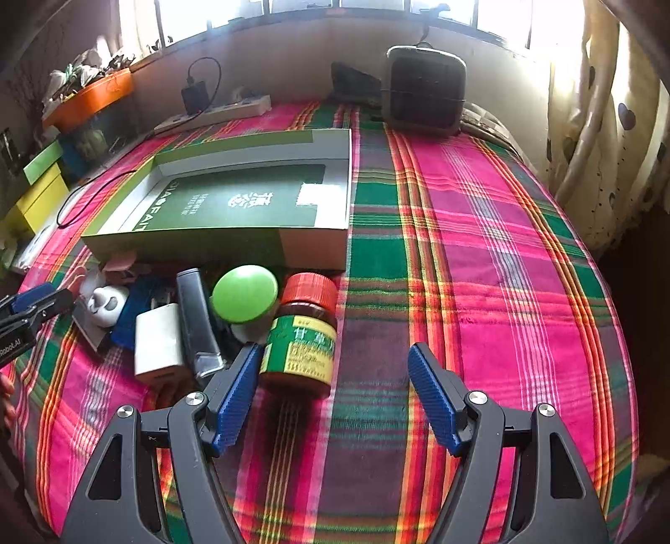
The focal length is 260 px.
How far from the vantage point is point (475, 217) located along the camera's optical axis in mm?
195

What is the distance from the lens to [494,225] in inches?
7.49

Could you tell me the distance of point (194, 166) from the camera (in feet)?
0.815

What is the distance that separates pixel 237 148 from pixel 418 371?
0.863ft

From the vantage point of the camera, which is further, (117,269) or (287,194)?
(287,194)

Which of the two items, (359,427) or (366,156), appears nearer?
(359,427)

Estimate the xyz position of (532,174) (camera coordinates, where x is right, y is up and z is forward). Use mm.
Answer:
(287, 154, 266)

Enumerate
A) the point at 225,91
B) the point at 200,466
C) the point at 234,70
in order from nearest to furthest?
the point at 200,466 → the point at 234,70 → the point at 225,91

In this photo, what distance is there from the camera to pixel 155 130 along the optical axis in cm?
38.0

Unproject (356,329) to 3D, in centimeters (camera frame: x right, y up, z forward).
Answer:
(1.2, -2.6, 13.7)

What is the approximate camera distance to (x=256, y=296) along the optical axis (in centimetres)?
11.5

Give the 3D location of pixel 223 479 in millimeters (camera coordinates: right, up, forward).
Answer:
(-53, -95, 87)

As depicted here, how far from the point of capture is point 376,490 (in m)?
0.086

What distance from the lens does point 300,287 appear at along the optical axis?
0.120 metres

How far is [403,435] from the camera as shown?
0.102 metres

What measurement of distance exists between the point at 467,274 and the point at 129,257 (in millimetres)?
240

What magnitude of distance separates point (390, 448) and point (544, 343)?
0.120m

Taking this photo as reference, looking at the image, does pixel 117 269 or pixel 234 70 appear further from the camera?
pixel 234 70

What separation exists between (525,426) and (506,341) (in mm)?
82

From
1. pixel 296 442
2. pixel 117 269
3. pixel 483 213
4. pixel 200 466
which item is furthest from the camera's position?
pixel 483 213

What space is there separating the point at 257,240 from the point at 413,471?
14.7 centimetres

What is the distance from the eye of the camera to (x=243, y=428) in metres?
0.105

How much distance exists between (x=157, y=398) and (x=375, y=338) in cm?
13.0
